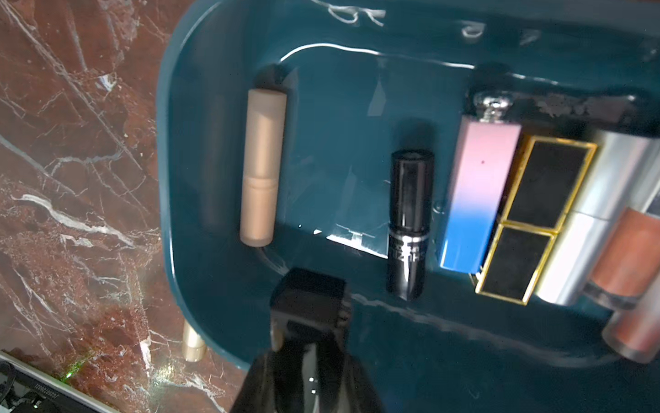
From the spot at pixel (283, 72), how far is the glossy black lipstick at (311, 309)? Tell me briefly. About 12.5 centimetres, straight-line.
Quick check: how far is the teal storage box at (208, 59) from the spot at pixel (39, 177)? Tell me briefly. Just about 22.3 centimetres.
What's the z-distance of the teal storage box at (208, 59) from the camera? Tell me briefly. Close to 11.7 centimetres.
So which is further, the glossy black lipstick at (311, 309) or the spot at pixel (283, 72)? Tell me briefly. Looks like the spot at pixel (283, 72).
